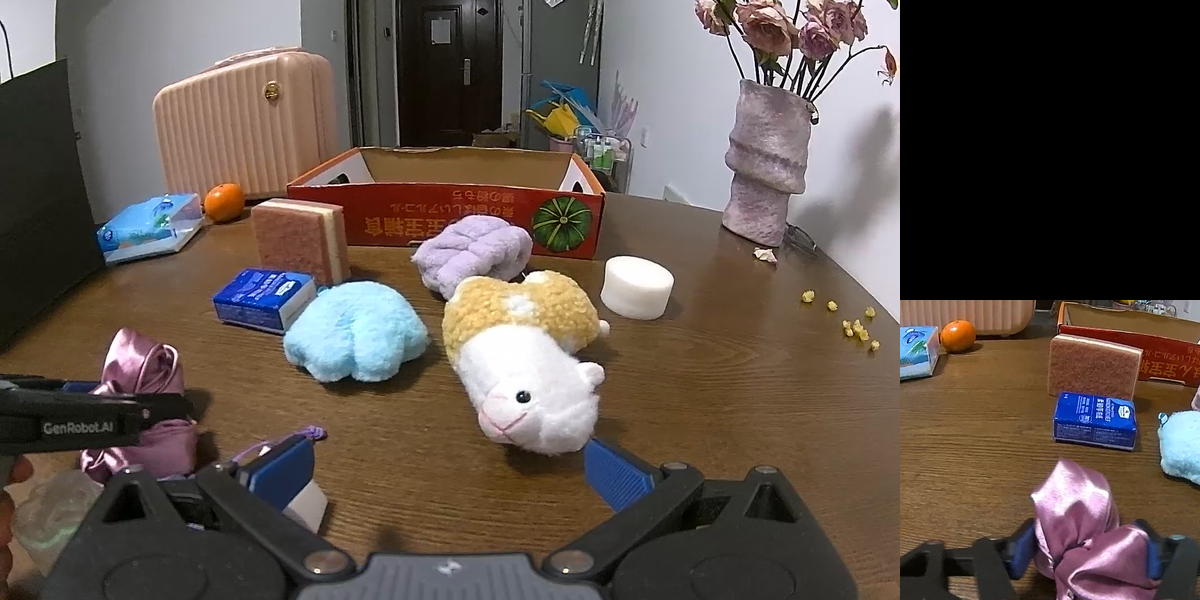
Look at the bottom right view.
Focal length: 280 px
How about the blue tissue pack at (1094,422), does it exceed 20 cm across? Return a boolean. False
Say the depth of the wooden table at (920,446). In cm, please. 23 cm
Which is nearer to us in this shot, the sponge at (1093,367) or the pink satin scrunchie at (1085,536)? The pink satin scrunchie
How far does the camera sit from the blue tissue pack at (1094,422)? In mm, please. 244 mm
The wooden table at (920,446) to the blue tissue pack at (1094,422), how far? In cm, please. 17 cm
